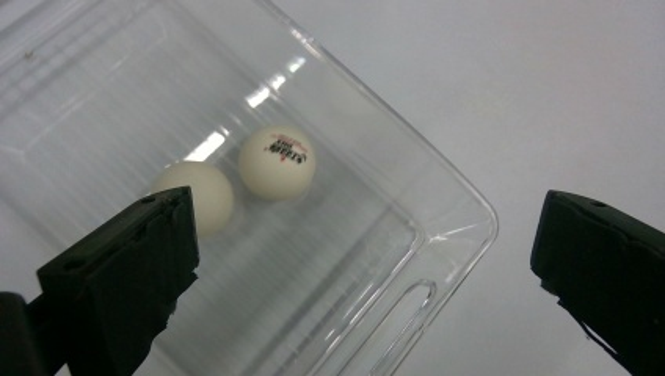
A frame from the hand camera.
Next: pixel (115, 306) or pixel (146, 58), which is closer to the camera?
pixel (115, 306)

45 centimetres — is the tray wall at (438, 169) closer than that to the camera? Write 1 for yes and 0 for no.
1

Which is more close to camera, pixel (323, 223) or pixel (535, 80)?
pixel (323, 223)

